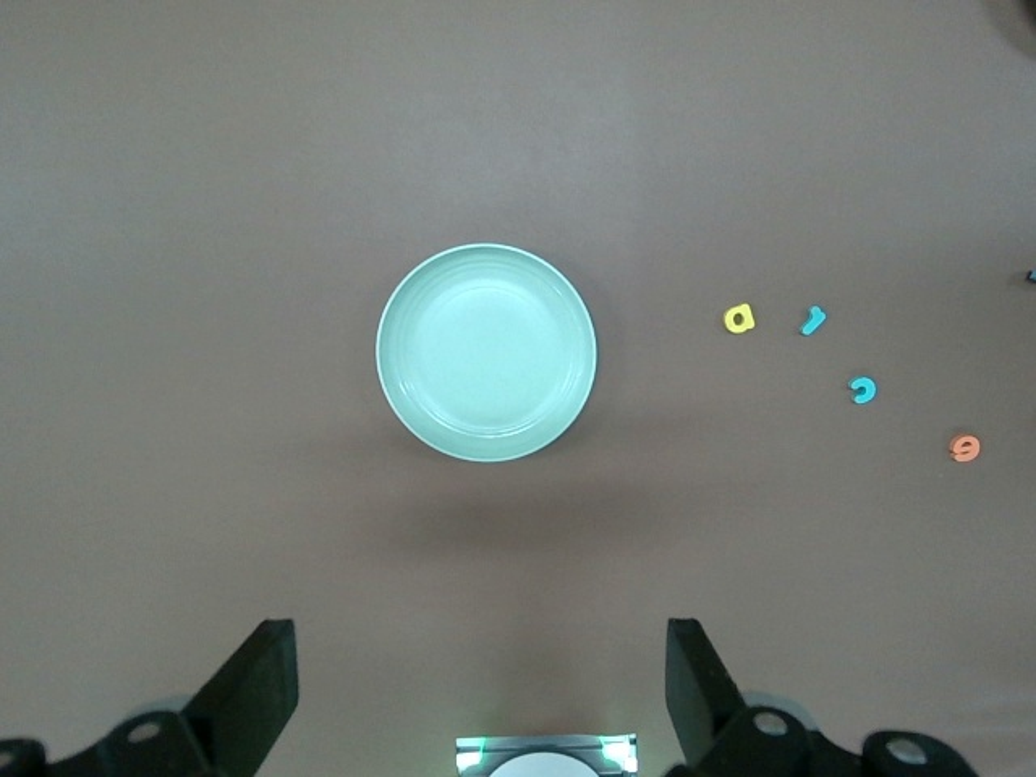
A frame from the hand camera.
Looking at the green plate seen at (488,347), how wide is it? 19.6 centimeters
